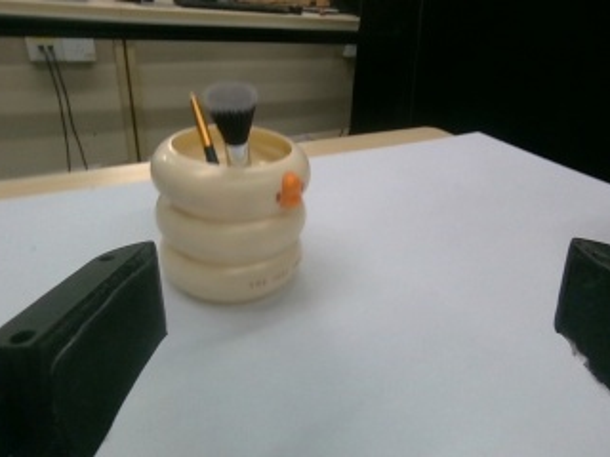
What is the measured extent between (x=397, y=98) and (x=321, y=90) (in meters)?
0.451

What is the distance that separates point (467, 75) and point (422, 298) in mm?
1232

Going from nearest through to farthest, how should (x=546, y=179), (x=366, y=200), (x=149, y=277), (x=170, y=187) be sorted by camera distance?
(x=149, y=277) < (x=170, y=187) < (x=366, y=200) < (x=546, y=179)

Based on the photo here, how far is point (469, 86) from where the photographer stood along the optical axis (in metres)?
1.322

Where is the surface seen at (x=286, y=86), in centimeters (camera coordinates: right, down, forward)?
(-7.6, -60.5, 176.5)

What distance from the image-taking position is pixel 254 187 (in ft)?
0.791

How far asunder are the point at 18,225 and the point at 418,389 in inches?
13.16

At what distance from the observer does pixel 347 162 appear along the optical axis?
53.1 centimetres

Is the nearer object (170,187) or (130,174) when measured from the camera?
(170,187)

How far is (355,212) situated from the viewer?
418 mm

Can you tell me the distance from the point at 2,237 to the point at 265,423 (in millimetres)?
265

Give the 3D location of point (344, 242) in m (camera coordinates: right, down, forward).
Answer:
(0.035, 0.013, 0.367)

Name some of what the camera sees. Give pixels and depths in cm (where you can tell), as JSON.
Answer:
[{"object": "thin orange stick", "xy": [203, 128]}, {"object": "makeup brush", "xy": [231, 113], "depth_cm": 20.7}]

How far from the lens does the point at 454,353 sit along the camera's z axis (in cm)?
26.3

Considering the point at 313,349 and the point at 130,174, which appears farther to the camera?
the point at 130,174

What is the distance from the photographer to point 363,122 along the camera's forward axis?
1548 millimetres

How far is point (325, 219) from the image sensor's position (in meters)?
0.400

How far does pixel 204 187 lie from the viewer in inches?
9.41
